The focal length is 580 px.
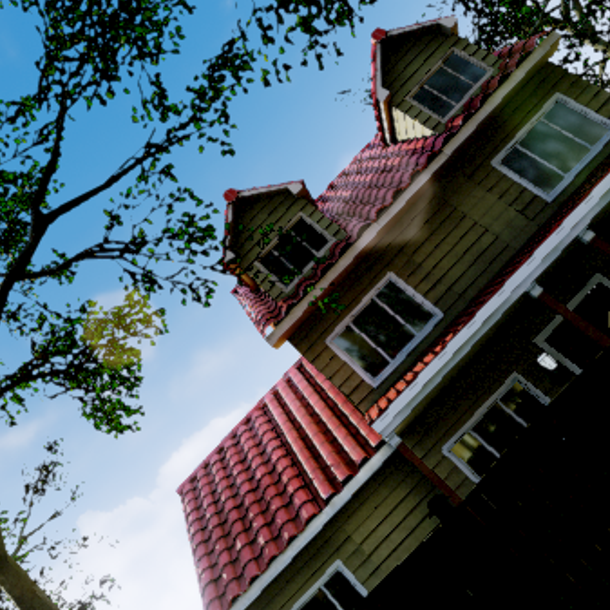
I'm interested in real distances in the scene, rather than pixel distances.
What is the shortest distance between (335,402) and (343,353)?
2.07 meters

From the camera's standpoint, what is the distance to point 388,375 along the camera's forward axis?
11.8 meters

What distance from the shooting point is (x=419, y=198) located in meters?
12.5

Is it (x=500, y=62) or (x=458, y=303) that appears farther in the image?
(x=500, y=62)

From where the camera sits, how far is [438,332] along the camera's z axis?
11816 mm

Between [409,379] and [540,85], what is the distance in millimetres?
7020

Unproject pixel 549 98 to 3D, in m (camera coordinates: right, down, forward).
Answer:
(4.97, -4.28, 12.40)

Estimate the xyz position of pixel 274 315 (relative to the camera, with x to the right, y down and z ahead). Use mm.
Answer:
(-690, 209, 12468)

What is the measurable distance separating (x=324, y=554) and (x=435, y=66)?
10744mm

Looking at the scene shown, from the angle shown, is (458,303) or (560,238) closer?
(560,238)

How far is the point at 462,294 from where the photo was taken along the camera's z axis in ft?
39.0

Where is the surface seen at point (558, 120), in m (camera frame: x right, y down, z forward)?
(5.10, -3.79, 12.32)

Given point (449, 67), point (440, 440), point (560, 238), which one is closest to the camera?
point (560, 238)

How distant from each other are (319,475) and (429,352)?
3796 mm

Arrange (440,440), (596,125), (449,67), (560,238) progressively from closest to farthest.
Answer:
1. (560,238)
2. (440,440)
3. (596,125)
4. (449,67)

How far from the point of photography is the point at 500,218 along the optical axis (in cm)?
1207

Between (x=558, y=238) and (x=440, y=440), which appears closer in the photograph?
(x=558, y=238)

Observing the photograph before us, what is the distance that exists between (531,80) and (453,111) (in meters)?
1.63

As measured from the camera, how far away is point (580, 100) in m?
12.3

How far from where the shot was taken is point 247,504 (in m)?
13.5

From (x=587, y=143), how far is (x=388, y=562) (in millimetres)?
9112

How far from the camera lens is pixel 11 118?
44.3 ft

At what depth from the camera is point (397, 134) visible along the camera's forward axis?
566 inches
